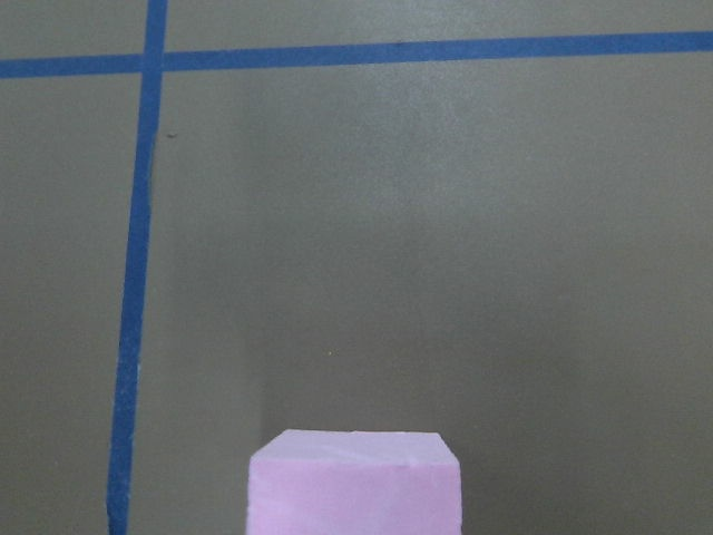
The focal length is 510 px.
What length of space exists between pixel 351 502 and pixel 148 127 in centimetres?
19.0

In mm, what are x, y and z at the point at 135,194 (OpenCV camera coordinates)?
(-102, -33, 236)

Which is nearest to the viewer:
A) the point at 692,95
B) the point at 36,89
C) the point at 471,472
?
the point at 471,472

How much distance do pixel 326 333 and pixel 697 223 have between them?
0.540ft

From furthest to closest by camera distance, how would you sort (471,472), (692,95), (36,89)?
(36,89)
(692,95)
(471,472)

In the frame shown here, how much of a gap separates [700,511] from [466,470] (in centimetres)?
9.1

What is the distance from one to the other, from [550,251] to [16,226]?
9.51 inches

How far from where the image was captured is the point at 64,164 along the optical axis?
24.1 cm

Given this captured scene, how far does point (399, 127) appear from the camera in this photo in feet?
0.765

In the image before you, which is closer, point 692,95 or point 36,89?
point 692,95

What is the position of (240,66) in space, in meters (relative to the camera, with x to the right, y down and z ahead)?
(-0.055, -0.095, 0.244)

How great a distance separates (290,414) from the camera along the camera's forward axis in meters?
0.215

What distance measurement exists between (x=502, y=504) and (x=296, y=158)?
0.170 metres

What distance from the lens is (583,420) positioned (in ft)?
0.681

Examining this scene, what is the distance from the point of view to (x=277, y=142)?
0.236 m

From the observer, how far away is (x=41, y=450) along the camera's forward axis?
0.219 m

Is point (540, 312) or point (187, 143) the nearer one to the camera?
point (540, 312)

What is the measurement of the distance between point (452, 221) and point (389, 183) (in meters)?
0.033

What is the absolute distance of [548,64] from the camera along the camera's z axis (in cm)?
23.4

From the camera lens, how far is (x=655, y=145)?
0.736 feet

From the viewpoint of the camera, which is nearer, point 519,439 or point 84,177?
point 519,439

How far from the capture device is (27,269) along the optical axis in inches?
9.19

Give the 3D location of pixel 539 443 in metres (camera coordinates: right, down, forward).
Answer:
(0.074, 0.072, 0.207)
